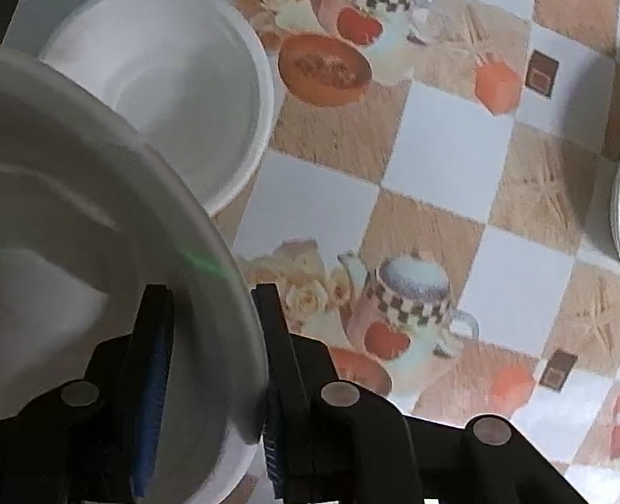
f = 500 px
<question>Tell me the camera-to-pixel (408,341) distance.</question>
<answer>27.6 cm.</answer>
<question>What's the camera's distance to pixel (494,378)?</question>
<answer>27.8 cm.</answer>
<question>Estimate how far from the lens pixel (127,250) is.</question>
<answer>12.1 cm.</answer>
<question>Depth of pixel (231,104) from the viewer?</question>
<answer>25.4 cm.</answer>
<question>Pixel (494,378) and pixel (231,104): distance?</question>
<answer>22.0 cm.</answer>
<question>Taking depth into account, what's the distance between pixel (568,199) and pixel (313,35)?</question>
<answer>18.0 cm.</answer>
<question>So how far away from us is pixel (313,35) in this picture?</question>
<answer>26.1 cm.</answer>
